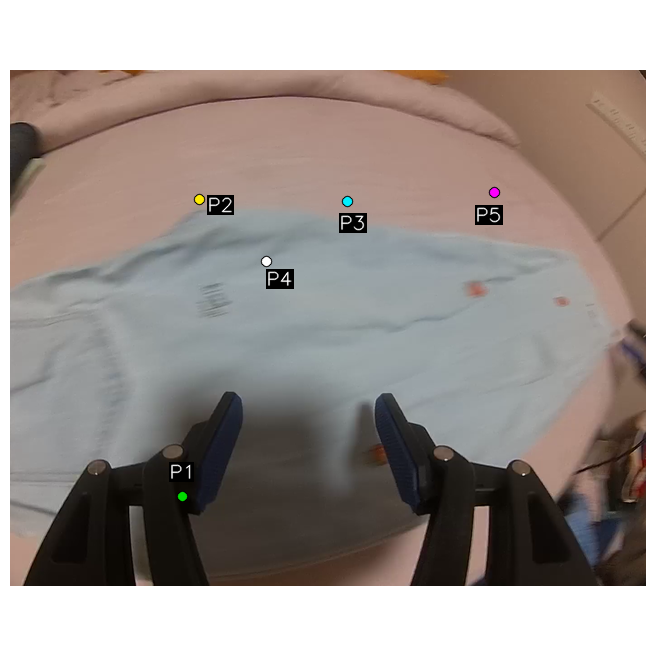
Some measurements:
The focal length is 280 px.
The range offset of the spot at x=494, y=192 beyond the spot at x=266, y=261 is 18.4cm.
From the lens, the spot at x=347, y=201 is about 22.7cm away.
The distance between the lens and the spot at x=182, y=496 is 5.8cm.
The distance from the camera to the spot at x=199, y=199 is 19.5cm.
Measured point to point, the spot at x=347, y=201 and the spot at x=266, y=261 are 11.2cm apart.
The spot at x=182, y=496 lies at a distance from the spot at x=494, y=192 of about 49.3cm.
